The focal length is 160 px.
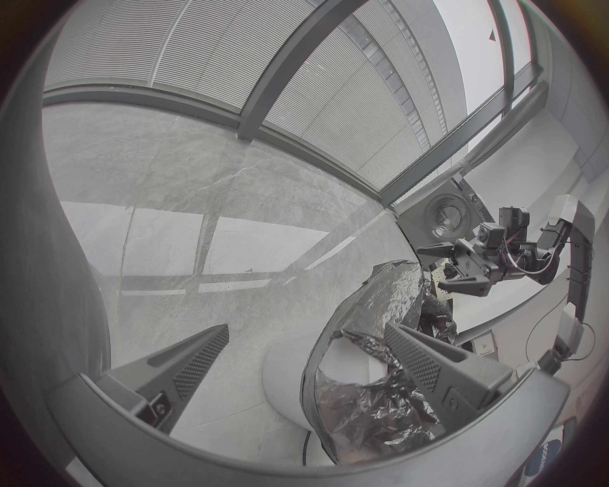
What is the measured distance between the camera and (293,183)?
622 mm

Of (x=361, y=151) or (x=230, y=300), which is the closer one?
(x=230, y=300)

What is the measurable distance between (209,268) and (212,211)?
13.3cm

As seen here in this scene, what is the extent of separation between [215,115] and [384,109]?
91.4 centimetres

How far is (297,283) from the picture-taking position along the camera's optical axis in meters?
0.380

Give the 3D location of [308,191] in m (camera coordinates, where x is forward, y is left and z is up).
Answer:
(0.665, -0.014, 0.218)

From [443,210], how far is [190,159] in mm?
1899

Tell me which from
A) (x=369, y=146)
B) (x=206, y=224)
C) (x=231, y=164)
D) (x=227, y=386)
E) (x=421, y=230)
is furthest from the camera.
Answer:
(x=421, y=230)

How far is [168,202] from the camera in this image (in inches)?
10.43

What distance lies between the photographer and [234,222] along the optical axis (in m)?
0.351

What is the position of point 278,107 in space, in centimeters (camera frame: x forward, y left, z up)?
(60.8, 12.1, 62.6)

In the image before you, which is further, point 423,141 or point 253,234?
point 423,141

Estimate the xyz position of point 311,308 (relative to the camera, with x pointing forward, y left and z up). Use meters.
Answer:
(0.366, -0.016, -0.148)

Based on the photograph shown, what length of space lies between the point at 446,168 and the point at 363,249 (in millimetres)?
1613

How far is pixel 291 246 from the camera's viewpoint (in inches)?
16.97

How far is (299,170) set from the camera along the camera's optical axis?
73.6 centimetres

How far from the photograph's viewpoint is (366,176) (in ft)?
4.200

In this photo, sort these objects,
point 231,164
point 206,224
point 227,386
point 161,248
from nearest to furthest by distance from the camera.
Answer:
point 227,386 → point 161,248 → point 206,224 → point 231,164

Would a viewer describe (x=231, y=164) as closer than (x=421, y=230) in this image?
Yes

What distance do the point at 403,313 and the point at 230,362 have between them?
0.251 metres

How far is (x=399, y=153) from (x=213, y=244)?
1.476 metres

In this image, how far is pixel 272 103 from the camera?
19.96 inches

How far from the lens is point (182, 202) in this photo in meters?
0.287
